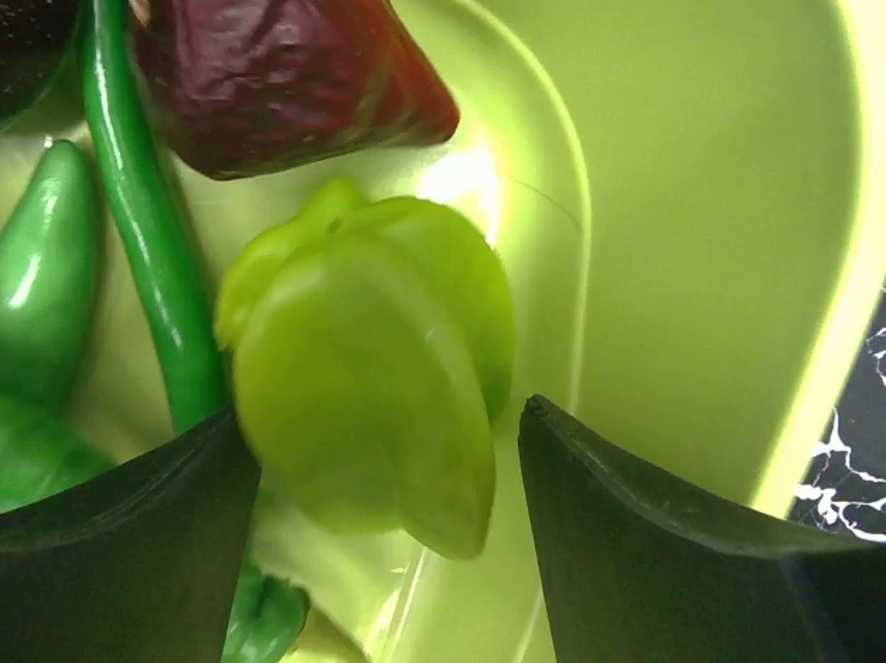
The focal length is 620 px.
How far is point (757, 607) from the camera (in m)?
0.052
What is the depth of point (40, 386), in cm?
12.0
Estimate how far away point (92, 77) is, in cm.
11.2
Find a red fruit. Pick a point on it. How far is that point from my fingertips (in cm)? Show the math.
Where the fingertips would meet: at (389, 408), depth: about 14.9 cm
Red fruit: at (289, 75), depth: about 9.6 cm
Forward = object depth - fingertip depth = 9.6 - 14.9 = -5.3 cm
Right of the fingertips: about -1.5 cm
Down from the fingertips: about -5.9 cm
Distance = sqrt(forward^2 + right^2 + down^2) = sqrt((-5.3)^2 + (-1.5)^2 + (-5.9)^2) = 8.1 cm
